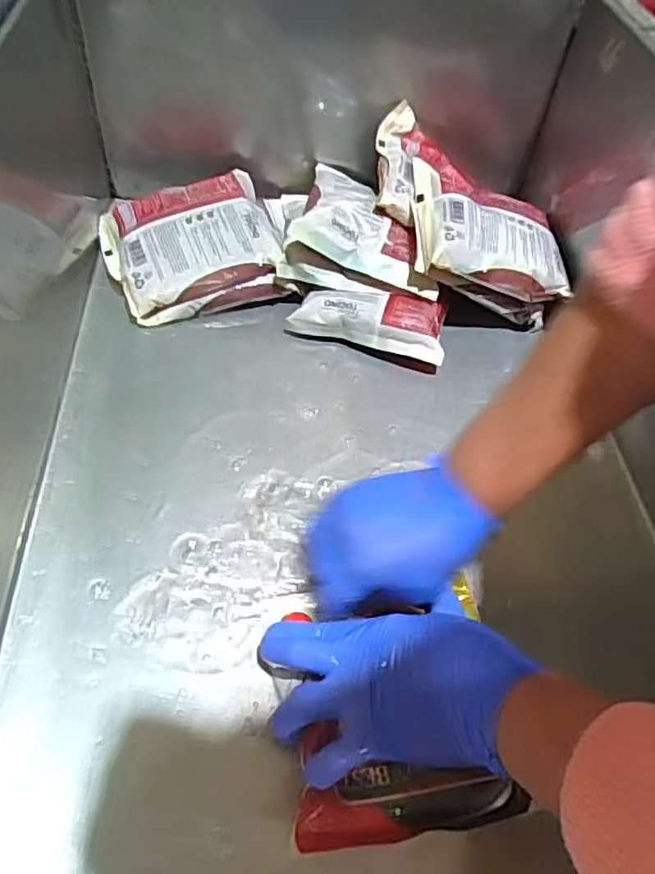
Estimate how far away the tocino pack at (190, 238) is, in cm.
61.3
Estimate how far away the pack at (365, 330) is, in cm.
59.3
